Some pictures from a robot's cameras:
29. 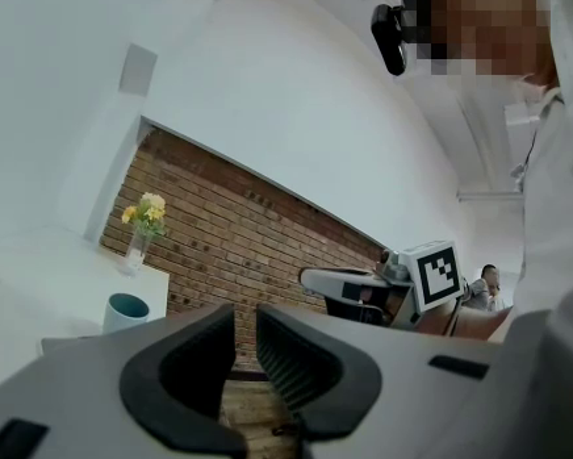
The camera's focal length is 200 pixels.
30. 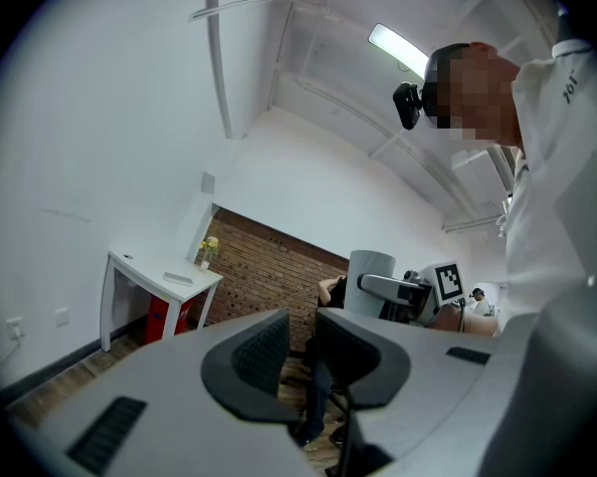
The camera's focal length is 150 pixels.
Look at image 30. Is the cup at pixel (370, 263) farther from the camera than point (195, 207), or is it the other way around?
Point (195, 207)
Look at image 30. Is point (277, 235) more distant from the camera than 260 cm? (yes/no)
No
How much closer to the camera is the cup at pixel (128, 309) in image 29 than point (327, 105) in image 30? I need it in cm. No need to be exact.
126 cm
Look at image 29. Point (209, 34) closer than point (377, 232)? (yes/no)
Yes
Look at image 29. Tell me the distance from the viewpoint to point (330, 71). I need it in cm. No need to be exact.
About 121 cm
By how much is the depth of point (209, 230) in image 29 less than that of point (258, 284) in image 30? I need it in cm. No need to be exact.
58 cm
